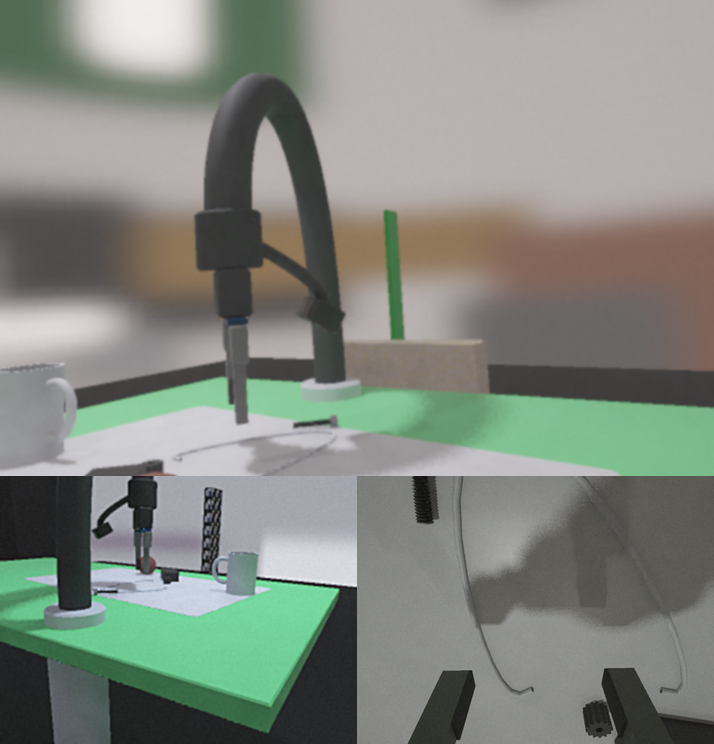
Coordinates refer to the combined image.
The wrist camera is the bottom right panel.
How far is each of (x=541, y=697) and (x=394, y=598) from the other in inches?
4.84

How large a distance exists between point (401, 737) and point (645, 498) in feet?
0.876

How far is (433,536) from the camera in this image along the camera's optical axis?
0.115 m

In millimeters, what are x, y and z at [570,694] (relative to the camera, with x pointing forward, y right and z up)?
(169, 27, -65)

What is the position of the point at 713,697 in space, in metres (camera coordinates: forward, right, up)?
(0.164, 0.132, -0.065)

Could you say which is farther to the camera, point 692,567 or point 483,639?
point 483,639

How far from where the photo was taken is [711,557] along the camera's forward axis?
0.375 ft

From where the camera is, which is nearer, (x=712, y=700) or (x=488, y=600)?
(x=488, y=600)

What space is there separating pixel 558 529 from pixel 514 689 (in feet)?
0.392

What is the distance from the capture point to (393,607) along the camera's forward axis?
0.138 meters

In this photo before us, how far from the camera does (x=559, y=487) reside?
4.02 inches

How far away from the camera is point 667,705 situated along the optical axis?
17.0cm

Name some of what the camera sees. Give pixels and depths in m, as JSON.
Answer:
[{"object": "gear", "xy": [597, 720], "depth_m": 0.159}]

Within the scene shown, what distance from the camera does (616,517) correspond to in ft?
0.352

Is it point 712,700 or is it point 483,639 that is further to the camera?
point 712,700

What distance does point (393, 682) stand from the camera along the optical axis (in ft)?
0.561

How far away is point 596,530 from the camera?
0.362 feet

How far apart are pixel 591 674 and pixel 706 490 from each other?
0.121 meters
